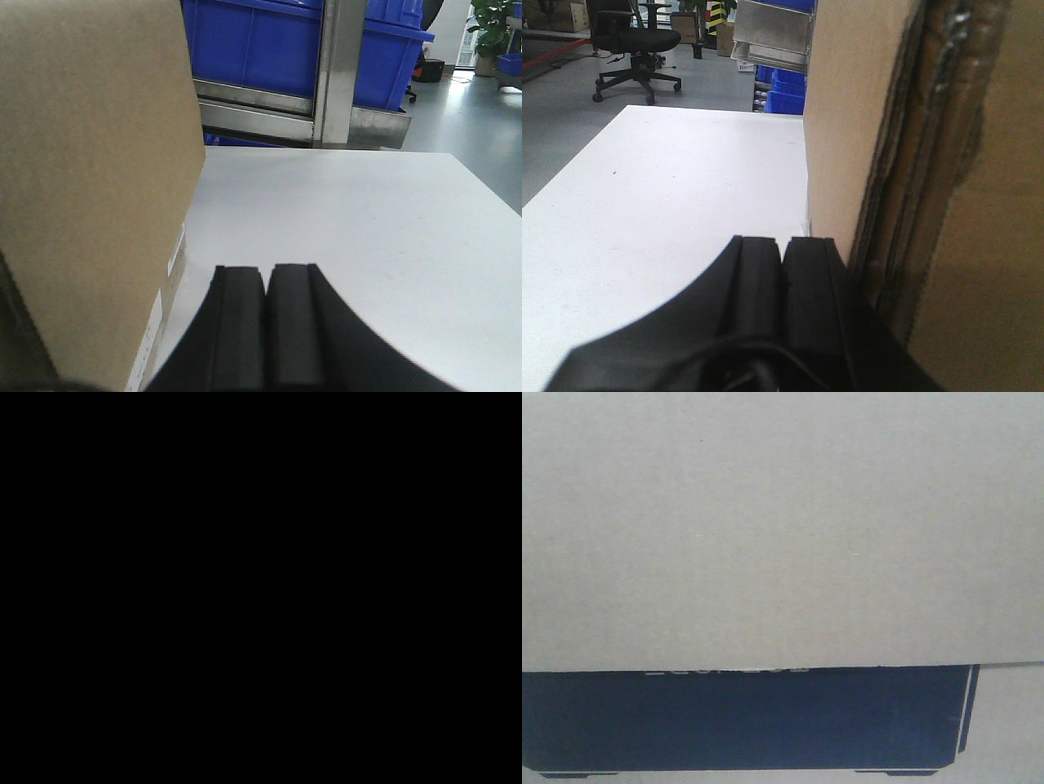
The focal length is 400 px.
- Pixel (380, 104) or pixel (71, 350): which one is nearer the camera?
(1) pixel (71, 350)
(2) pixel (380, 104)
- 1
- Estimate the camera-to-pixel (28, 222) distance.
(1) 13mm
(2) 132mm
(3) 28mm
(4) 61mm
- 2
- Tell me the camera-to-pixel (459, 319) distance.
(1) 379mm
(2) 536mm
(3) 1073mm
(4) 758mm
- 1
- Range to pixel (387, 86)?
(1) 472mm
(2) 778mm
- 2
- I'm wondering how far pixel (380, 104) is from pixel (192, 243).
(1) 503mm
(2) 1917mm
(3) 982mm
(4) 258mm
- 1
